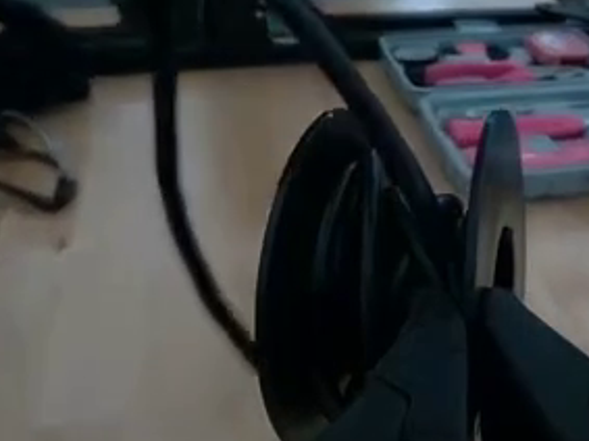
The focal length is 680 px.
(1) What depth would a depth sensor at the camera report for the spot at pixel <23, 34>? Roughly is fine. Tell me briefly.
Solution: From where the picture was taken, the spot at pixel <23, 34> is about 0.58 metres away.
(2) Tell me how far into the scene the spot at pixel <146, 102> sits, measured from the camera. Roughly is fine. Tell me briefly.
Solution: Looking through the camera, the spot at pixel <146, 102> is about 0.57 metres away.
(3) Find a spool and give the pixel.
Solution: <356, 277>
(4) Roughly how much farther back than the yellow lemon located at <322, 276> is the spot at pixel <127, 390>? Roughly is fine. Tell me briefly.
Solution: I can't spot any yellow lemon.
